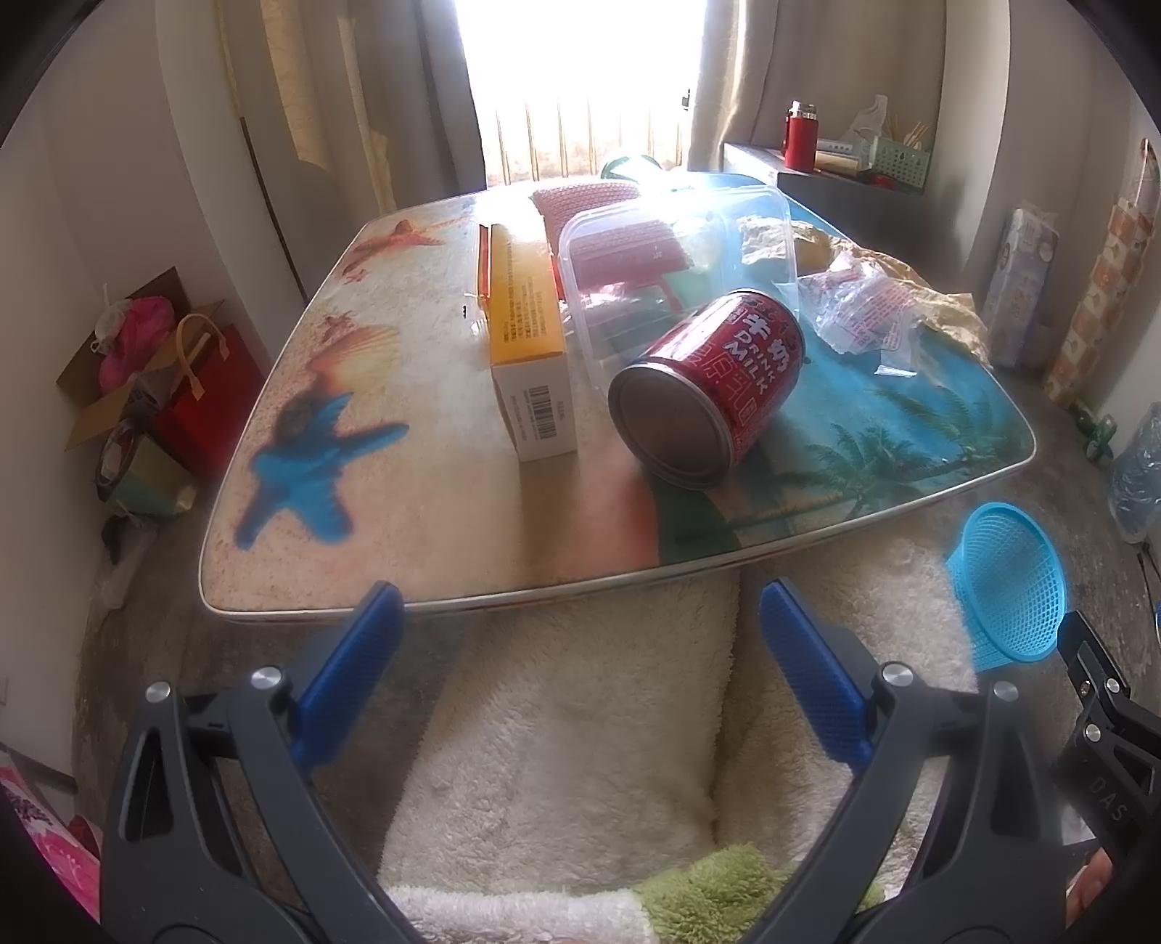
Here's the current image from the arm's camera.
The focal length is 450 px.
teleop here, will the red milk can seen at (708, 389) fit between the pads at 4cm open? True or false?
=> False.
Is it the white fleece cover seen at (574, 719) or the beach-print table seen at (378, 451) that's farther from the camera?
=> The beach-print table.
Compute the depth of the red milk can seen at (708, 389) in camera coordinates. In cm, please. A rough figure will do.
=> 16cm.
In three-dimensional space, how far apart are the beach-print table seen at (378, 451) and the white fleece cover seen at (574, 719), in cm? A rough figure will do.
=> 18cm.
